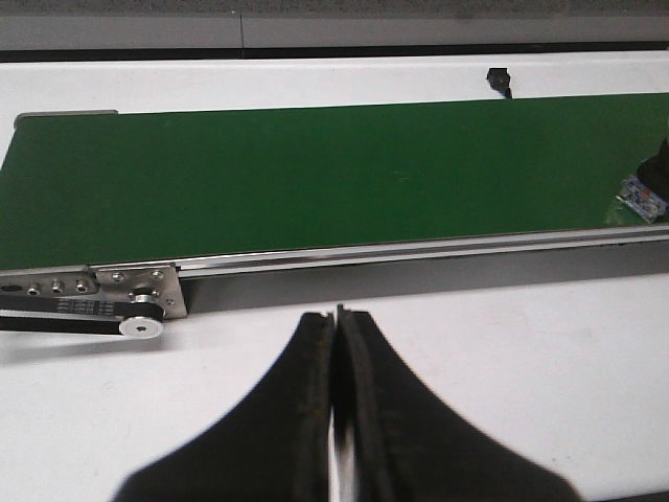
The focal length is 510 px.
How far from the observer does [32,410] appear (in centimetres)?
33.8

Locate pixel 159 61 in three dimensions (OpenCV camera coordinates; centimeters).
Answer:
(-19.9, -18.9, 58.5)

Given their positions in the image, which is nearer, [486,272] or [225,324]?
[225,324]

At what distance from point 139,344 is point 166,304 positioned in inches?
1.46

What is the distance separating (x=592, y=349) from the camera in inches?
15.37

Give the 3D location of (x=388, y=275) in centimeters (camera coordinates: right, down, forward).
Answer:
(4.4, 3.9, 42.3)

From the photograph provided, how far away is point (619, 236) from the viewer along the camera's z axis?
38.1 cm

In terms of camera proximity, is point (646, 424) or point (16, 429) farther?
point (646, 424)

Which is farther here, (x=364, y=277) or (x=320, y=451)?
(x=364, y=277)

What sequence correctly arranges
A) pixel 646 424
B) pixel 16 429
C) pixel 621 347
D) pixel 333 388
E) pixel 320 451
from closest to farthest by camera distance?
pixel 320 451
pixel 333 388
pixel 16 429
pixel 646 424
pixel 621 347

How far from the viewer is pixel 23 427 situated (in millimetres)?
331

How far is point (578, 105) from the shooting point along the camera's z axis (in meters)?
0.461

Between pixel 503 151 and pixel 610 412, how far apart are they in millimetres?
207

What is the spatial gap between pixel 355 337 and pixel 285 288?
12.14 inches

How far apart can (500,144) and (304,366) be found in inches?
14.62

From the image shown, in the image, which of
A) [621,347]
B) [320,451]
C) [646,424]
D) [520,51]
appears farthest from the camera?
[520,51]

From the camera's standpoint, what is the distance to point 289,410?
75mm

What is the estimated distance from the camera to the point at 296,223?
14.18 inches

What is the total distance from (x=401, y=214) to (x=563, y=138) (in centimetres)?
16.9

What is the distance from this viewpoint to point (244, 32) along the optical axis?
22.94 inches

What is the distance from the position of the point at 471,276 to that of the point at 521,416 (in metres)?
0.115

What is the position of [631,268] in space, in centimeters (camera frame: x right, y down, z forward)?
(25.2, 3.4, 44.0)

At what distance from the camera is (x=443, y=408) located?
0.251 feet
